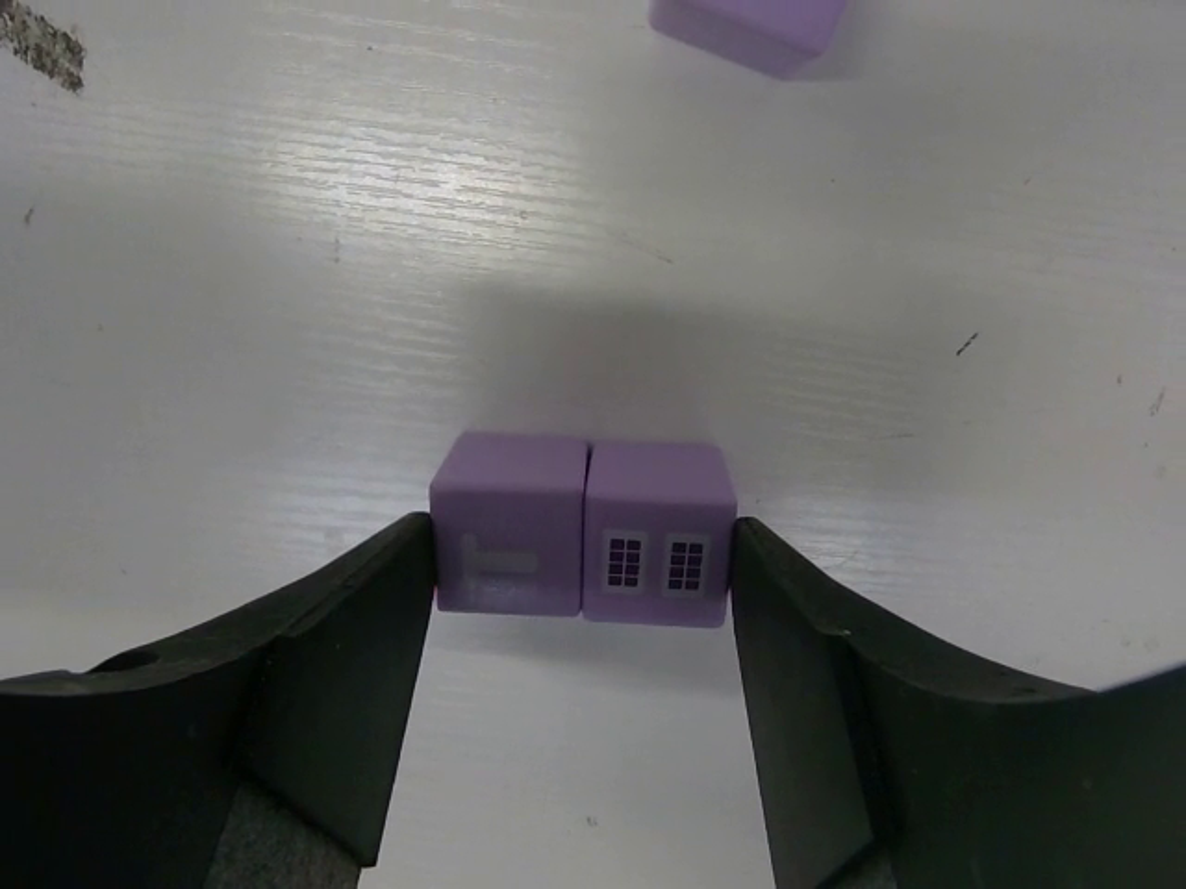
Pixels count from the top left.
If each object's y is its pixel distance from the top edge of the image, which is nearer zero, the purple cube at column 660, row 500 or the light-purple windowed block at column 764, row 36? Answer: the light-purple windowed block
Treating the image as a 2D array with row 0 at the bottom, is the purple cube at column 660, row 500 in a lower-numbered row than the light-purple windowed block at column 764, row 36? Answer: yes
